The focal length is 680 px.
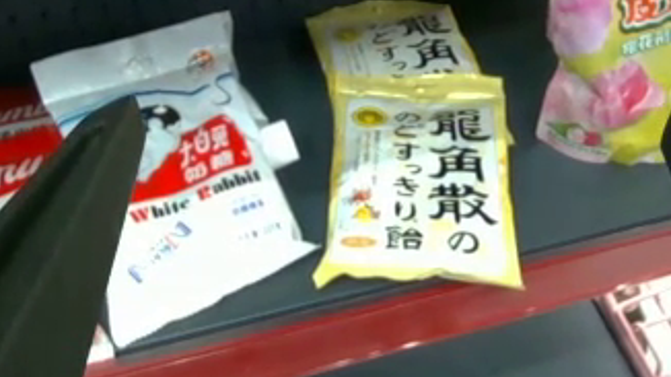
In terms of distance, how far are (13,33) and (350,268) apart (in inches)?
13.60

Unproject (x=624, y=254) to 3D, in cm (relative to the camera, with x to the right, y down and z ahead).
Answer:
(20.7, 4.7, 47.8)

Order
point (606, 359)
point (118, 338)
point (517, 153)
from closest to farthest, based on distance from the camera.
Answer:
point (118, 338) → point (517, 153) → point (606, 359)

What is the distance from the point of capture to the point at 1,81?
57.9 centimetres

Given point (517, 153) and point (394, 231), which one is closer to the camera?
point (394, 231)

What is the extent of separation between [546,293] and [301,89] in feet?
0.824

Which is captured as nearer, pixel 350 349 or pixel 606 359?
pixel 350 349

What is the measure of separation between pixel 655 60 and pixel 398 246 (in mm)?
220

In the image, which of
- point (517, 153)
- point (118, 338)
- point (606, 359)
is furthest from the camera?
point (606, 359)

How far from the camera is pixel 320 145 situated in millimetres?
519

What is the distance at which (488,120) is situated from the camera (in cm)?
50.5

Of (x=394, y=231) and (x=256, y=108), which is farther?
(x=256, y=108)

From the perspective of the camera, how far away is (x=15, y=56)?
0.567m

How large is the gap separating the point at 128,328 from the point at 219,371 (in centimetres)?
6.2

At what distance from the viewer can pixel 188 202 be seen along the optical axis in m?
0.448

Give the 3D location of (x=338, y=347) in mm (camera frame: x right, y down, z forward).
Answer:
(3, 103, 448)

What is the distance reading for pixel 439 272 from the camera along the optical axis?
430mm

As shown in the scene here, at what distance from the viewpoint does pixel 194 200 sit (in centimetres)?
44.9

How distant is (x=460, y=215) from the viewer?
450 millimetres

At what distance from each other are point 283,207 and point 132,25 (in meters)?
0.234

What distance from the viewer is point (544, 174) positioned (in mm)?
506

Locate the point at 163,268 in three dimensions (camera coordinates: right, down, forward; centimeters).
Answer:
(-10.7, 5.0, 43.1)

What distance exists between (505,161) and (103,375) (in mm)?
300
